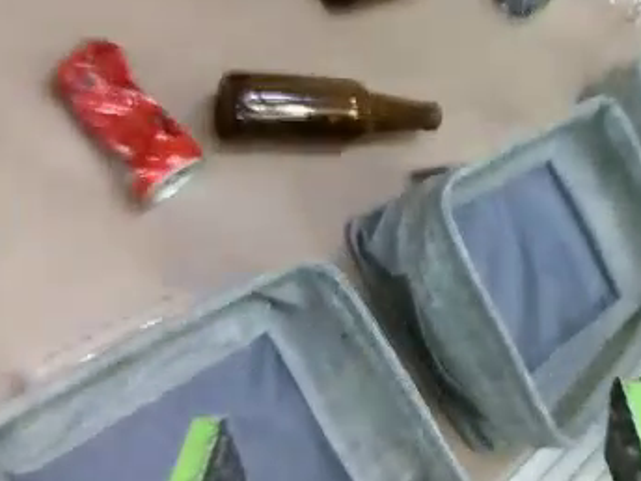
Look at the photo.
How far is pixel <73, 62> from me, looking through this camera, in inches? 17.3 inches
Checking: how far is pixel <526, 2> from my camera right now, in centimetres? 70.5 centimetres
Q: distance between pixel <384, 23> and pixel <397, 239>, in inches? 10.2 inches
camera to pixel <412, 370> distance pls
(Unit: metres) 0.524 metres
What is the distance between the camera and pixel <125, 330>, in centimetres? 43.9 centimetres
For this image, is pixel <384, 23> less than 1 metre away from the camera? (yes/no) yes
